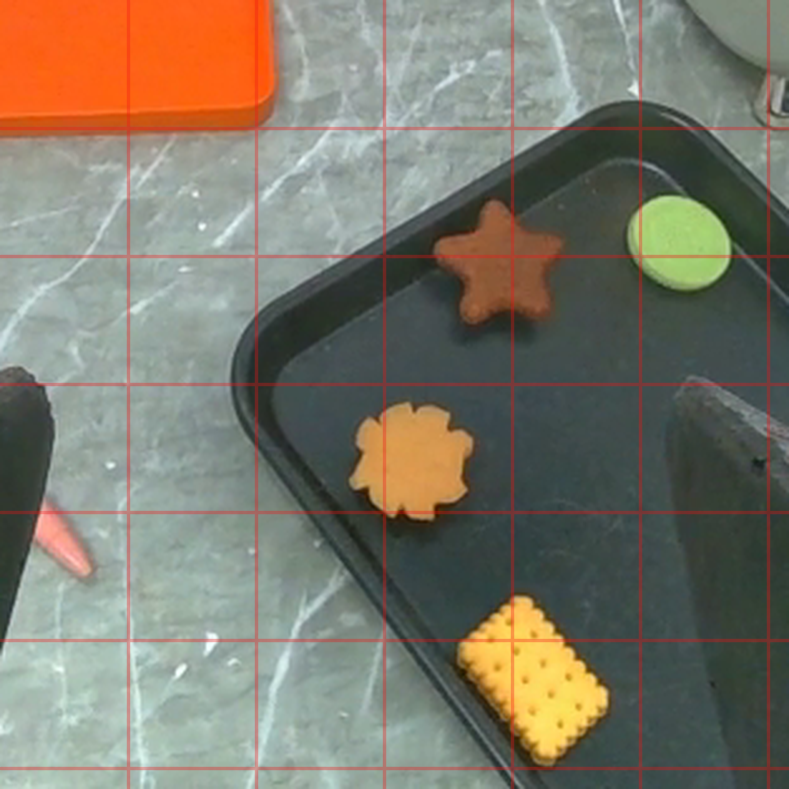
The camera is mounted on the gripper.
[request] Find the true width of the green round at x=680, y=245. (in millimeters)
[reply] About 44 millimeters
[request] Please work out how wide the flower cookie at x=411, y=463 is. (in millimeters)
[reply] About 39 millimeters
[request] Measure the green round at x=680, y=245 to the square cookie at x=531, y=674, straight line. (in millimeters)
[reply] About 190 millimeters
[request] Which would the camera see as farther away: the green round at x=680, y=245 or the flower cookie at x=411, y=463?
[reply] The green round
